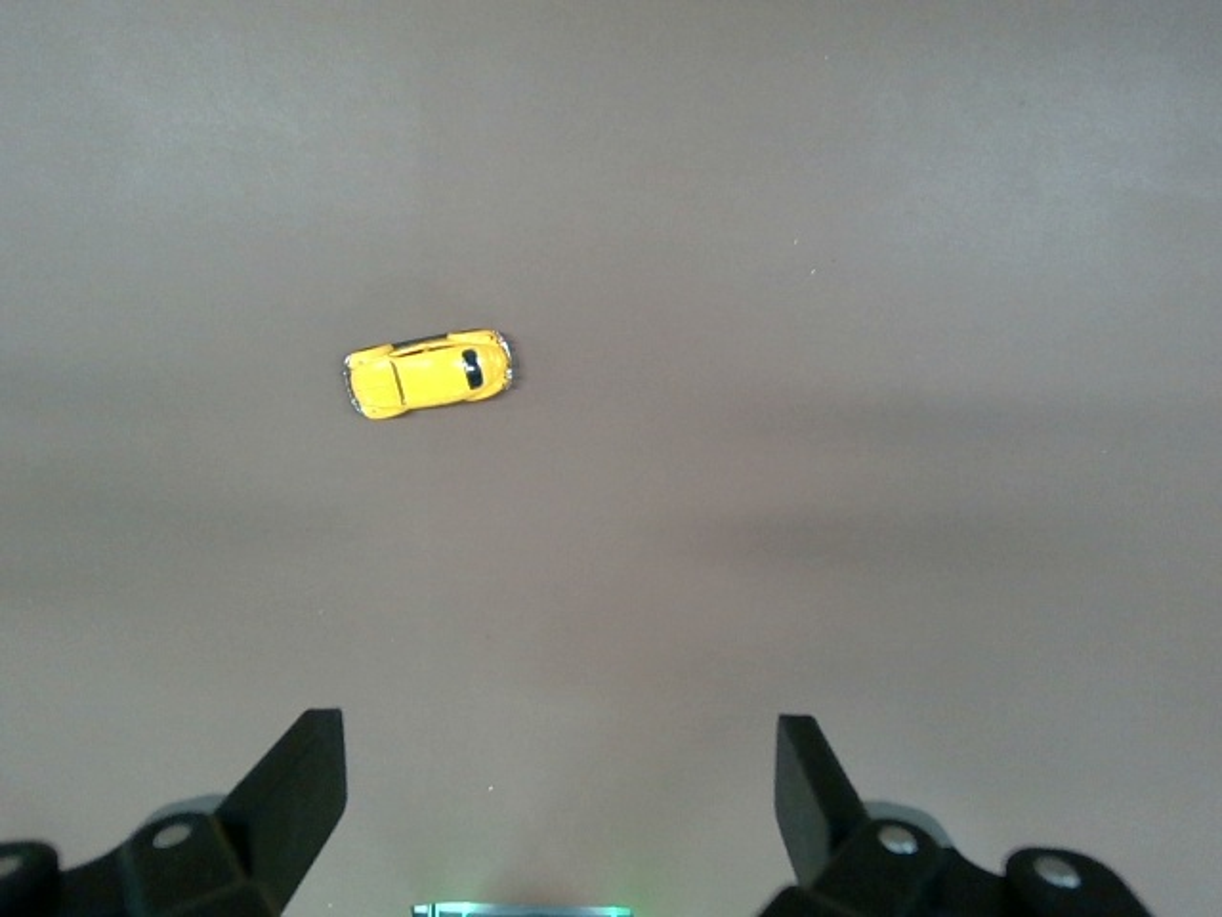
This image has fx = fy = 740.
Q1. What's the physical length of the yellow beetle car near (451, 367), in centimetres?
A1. 11.0 centimetres

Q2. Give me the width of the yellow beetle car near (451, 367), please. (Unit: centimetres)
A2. 4.5 centimetres

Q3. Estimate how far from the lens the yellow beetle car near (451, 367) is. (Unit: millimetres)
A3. 476 millimetres

